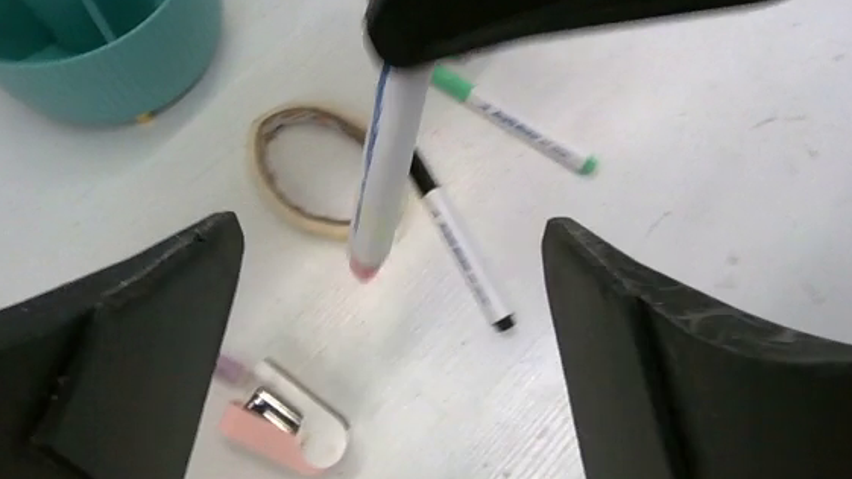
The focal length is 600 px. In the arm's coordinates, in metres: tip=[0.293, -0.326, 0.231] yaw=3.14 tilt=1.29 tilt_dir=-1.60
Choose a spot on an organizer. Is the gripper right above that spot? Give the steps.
Organizer: at (85, 11)
Going straight down, the gripper lands at: (380, 336)
Error right in the image ≈ -0.165 m
Error up in the image ≈ 0.160 m
Image right, in the arm's axes = (cos(yaw), sin(yaw)) = (cos(3.14), sin(3.14)) = (-1.000, 0.002)
Image up, in the arm's axes = (-sin(yaw), cos(yaw)) = (-0.002, -1.000)
Move = error right × image right + error up × image up = -0.165 × (-1.000, 0.002) + 0.160 × (-0.002, -1.000) = (0.165, -0.160) m
Target = tip + move = (0.293, -0.326) + (0.165, -0.160) = (0.458, -0.486) m
Length of the move = √(0.165² + (-0.160)²) = 0.230 m
Lined up (within 0.02 m)? 0.230 ≥ 0.02, so no
